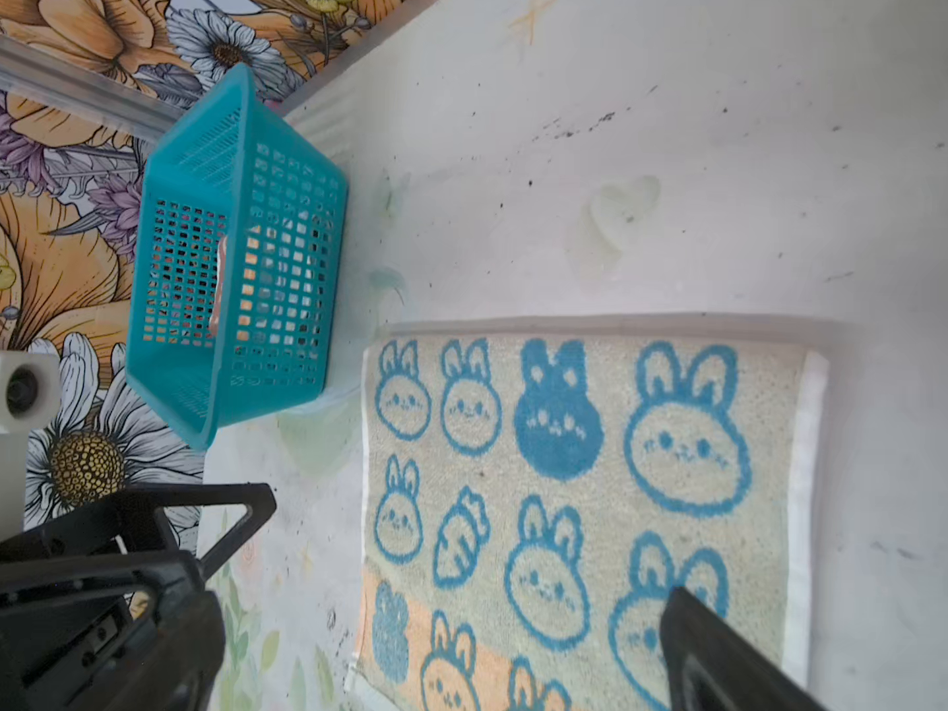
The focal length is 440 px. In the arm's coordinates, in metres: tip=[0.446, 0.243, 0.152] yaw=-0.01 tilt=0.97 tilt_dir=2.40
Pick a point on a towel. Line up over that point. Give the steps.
Towel: at (582, 474)
Spot straight below the gripper: (675, 516)
Error right in the image ≈ -0.042 m
Error up in the image ≈ 0.014 m
Image right, in the arm's axes = (cos(yaw), sin(yaw)) = (cos(-0.01), sin(-0.01)) = (1.000, -0.010)
Image up, in the arm's axes = (-sin(yaw), cos(yaw)) = (0.010, 1.000)
Move = error right · image right + error up · image up = -0.042 · (1.000, -0.010) + 0.014 · (0.010, 1.000) = (-0.042, 0.014) m
Goal = tip + move = (0.446, 0.243) + (-0.042, 0.014) = (0.404, 0.257) m
Length of the move = √((-0.042)² + 0.014²) = 0.044 m
Lined up before moving (within 0.02 m)? 0.044 ≥ 0.02, so no
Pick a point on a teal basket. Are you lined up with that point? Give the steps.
Teal basket: at (239, 180)
Spot straight below the gripper: (675, 516)
Error right in the image ≈ -0.222 m
Error up in the image ≈ 0.187 m
Image right, in the arm's axes = (cos(yaw), sin(yaw)) = (cos(-0.01), sin(-0.01)) = (1.000, -0.010)
Image up, in the arm's axes = (-sin(yaw), cos(yaw)) = (0.010, 1.000)
Move = error right · image right + error up · image up = -0.222 · (1.000, -0.010) + 0.187 · (0.010, 1.000) = (-0.220, 0.189) m
Goal = tip + move = (0.446, 0.243) + (-0.220, 0.189) = (0.226, 0.432) m
Length of the move = √((-0.220)² + 0.189²) = 0.290 m
Lined up (within 0.02 m)? 0.290 ≥ 0.02, so no
